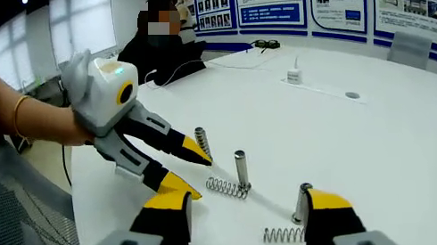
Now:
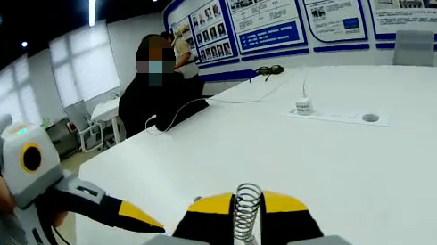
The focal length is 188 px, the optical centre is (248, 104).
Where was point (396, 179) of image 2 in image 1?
[366, 144]
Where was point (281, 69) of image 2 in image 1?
[277, 45]
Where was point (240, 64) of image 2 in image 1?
[237, 36]
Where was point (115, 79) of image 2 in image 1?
[111, 39]
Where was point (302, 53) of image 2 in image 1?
[300, 34]
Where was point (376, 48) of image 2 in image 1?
[373, 43]
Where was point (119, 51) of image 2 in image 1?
[118, 11]
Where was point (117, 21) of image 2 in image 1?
out of view
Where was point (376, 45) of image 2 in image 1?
[374, 41]
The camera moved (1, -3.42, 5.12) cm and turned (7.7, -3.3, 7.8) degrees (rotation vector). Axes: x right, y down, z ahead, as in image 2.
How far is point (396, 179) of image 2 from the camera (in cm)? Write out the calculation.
Match in image 1: (366, 144)
Lens distortion: too large to triangulate
Depth by eye ≈ 18.7 cm
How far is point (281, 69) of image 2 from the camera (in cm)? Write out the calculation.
Match in image 1: (277, 45)
Lens distortion: small
With the camera's turn undone = (277, 45) rotated by (-7.7, 3.3, -7.8) degrees = (281, 67)
Parallax in y = 67 - 69 = -2 px, too small to triangulate
Depth by eye ≈ 105.8 cm
